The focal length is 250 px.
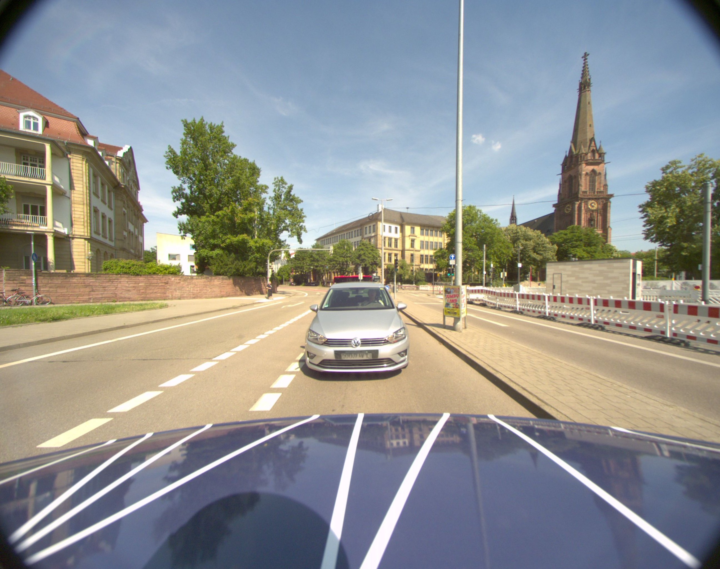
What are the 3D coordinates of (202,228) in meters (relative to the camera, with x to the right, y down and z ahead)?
(-20.21, -7.44, 32.07)

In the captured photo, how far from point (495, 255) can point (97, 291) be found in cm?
6437

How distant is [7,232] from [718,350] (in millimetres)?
42068

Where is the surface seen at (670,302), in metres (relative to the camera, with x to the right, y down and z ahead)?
(18.83, 0.95, 15.41)

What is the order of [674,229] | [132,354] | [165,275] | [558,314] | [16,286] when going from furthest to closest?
[674,229] → [165,275] → [16,286] → [558,314] → [132,354]

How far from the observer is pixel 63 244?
25332mm

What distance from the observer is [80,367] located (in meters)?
5.37

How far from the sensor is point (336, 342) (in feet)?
12.5

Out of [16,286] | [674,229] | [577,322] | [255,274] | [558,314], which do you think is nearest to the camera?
[577,322]

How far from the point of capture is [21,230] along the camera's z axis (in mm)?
21974

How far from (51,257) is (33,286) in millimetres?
10077

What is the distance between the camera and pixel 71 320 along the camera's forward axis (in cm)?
1049

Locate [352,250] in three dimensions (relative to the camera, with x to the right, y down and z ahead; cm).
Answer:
(-260, -1081, 7456)

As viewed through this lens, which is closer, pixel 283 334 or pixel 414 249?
pixel 283 334

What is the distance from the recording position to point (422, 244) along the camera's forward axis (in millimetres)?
78773

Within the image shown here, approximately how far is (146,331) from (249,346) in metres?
5.68

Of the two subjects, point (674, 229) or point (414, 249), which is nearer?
point (674, 229)

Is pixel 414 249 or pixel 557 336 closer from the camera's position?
pixel 557 336

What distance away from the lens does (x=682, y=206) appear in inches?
1461

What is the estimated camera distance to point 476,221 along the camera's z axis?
6276cm

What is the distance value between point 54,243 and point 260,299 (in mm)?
18760

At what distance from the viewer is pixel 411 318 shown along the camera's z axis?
10.6 meters

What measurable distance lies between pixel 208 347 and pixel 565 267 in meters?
18.8
